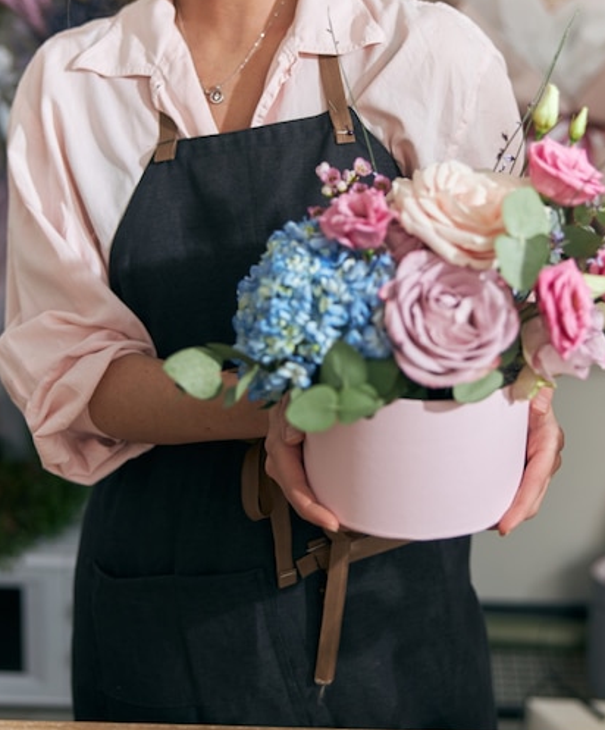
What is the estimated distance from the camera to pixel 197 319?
1.21m

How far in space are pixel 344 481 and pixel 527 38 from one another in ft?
5.65

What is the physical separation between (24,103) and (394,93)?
0.37m

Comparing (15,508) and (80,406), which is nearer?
(80,406)

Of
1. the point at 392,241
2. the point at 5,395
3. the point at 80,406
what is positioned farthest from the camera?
the point at 5,395

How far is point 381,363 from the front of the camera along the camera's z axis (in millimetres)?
791

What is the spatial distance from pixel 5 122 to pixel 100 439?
132 cm

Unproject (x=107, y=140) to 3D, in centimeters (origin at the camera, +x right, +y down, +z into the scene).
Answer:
(-19, -22, 121)

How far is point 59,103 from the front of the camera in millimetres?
1219

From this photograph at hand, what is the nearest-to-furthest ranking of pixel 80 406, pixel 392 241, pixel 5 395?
pixel 392 241, pixel 80 406, pixel 5 395

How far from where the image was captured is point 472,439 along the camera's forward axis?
2.82 feet

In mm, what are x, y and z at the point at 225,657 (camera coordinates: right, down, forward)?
(-75, 285, 1237)

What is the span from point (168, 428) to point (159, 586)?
18 centimetres

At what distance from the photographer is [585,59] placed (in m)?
2.45

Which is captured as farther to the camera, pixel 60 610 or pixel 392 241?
pixel 60 610

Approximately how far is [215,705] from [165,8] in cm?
69

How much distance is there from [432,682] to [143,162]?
0.59 m

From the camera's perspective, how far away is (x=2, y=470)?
251 cm

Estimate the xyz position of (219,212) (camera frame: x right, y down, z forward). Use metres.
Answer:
(-0.08, -0.14, 1.20)

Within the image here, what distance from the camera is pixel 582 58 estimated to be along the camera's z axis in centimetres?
245

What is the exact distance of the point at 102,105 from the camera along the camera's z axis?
4.00 feet

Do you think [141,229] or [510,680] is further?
[510,680]

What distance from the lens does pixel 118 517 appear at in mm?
1306
